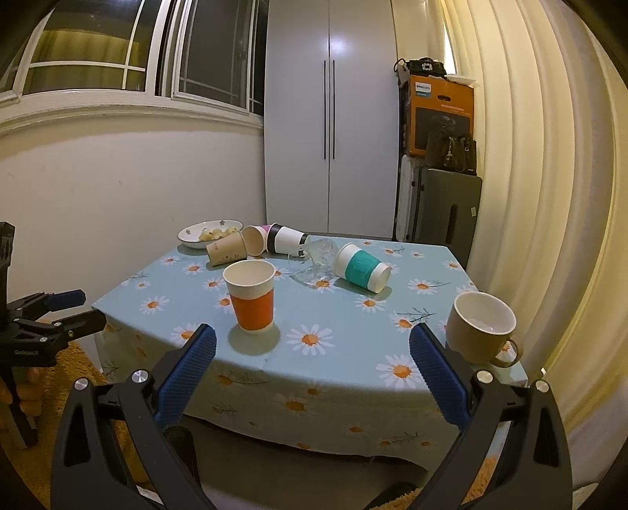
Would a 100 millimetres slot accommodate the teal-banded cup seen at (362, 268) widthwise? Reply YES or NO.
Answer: YES
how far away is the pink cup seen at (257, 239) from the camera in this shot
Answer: About 558 millimetres
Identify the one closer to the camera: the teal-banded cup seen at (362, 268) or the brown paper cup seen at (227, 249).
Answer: The teal-banded cup
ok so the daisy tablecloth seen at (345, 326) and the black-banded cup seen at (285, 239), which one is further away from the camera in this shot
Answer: The black-banded cup
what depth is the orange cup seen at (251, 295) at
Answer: About 295 millimetres
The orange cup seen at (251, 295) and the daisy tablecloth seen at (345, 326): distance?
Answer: About 149 millimetres
